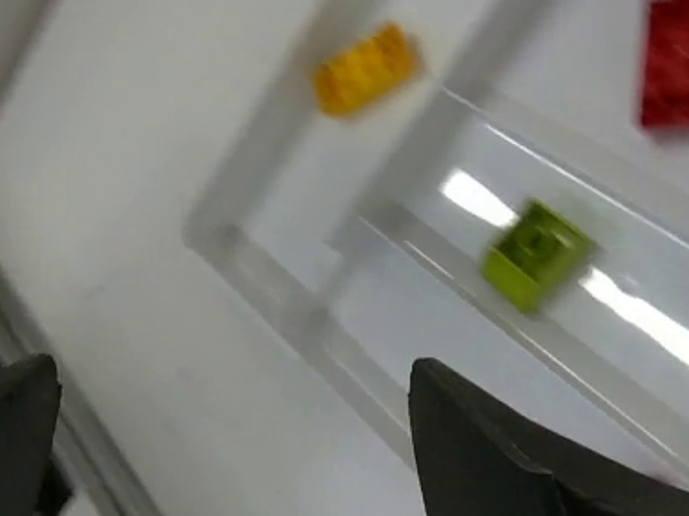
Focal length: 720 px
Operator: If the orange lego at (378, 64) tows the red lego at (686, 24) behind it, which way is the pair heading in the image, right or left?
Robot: left
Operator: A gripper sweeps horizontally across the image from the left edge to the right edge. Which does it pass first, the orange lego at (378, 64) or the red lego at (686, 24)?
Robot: the orange lego
